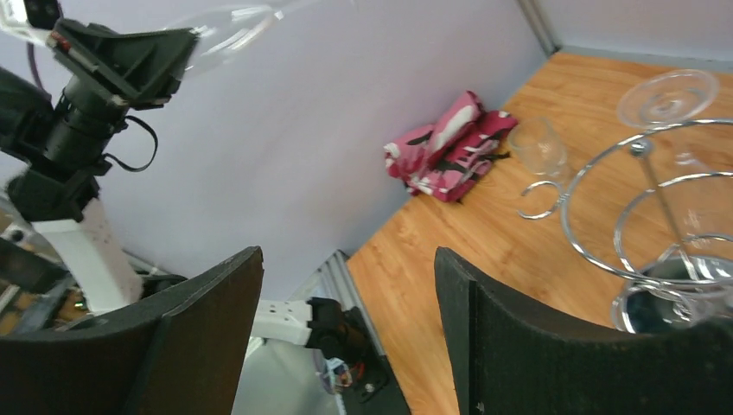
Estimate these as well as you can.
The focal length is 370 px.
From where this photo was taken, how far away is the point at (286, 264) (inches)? It's about 37.9 in away.
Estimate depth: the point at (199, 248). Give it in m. Its depth is about 0.872 m.
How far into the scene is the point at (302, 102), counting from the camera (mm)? About 790 mm.
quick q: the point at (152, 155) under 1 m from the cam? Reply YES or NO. YES
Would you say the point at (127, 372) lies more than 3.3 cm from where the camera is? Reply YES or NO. YES
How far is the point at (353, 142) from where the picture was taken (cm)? Approximately 86.4 cm.
